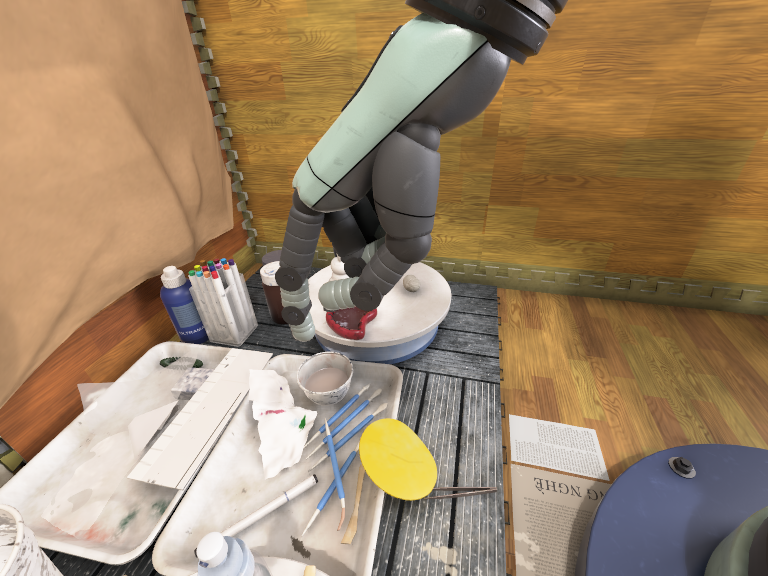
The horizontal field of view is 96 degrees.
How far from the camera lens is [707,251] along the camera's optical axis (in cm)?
68.1

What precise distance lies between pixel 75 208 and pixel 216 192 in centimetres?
31.5

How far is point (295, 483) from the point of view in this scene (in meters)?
0.436

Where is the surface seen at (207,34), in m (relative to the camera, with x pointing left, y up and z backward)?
(0.350, 0.503, -0.692)

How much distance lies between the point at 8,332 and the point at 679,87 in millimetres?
1038

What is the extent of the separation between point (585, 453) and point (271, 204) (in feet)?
2.641

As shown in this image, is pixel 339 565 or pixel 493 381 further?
pixel 493 381

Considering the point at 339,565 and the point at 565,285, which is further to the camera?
the point at 565,285

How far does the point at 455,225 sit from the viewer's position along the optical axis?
77.8cm

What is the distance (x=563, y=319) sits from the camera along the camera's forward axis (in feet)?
2.377

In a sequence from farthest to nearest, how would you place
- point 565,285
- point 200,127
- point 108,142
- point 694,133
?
point 565,285, point 200,127, point 694,133, point 108,142

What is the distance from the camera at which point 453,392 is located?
55.1 centimetres

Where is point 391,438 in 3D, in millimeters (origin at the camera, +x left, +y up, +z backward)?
(-10, -196, -455)

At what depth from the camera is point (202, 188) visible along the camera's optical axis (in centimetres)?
74.2

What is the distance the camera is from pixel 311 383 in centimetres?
54.8

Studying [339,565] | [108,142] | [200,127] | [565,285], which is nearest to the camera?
[339,565]

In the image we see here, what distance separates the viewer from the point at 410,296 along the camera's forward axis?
2.120ft

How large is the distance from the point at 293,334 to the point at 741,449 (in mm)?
568

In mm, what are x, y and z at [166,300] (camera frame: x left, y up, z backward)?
(376, -22, -603)

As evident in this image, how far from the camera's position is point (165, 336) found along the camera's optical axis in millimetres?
699

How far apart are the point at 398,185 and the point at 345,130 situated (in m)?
0.032

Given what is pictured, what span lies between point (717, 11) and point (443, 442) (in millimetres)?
734

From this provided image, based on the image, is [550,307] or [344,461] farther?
[550,307]
